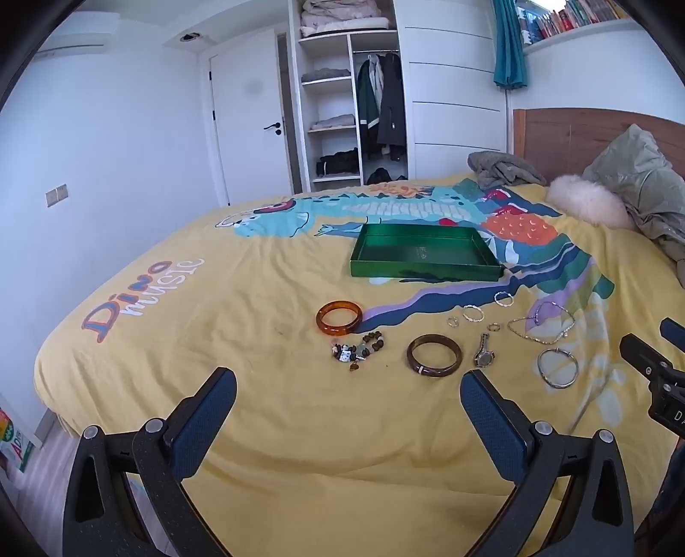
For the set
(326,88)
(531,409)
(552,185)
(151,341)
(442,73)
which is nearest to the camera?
(531,409)

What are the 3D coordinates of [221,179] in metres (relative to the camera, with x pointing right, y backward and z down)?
(-1.310, -2.309, -1.160)

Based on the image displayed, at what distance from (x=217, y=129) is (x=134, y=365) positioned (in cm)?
260.5

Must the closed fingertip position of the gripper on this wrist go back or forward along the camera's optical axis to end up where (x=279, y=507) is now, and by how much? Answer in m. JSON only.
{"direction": "forward", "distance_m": 0.049}

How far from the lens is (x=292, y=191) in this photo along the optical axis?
2162mm

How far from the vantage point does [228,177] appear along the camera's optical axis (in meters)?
2.290

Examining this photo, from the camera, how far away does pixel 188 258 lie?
714 millimetres

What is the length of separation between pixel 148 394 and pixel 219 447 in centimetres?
15.5

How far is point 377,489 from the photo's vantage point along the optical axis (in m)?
0.187

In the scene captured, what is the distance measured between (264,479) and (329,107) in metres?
2.429

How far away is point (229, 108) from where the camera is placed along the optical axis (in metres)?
1.856

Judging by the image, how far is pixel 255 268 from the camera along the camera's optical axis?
1.944 feet

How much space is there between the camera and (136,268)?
72.3cm

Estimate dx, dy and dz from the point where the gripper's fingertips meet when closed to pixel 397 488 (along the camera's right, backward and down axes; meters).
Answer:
(0.044, -0.054, 0.139)

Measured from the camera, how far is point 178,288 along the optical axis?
1.808 feet

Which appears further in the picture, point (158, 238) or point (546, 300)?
point (158, 238)

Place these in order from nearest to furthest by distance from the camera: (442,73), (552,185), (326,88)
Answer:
(552,185), (442,73), (326,88)

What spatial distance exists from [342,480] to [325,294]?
0.333 meters

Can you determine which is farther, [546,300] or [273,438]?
[546,300]

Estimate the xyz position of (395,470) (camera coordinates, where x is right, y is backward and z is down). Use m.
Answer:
(0.046, -0.215, 0.176)

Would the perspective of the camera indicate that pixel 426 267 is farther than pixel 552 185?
No

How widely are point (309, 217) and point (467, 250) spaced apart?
0.537 meters

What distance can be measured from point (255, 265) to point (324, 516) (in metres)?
0.554

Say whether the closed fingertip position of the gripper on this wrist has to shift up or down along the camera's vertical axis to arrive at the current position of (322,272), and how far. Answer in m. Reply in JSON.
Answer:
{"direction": "up", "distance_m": 0.075}

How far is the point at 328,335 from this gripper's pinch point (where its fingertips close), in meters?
0.271

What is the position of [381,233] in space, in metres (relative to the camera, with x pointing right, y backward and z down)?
(0.086, -0.684, -0.155)

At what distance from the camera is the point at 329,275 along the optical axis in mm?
534
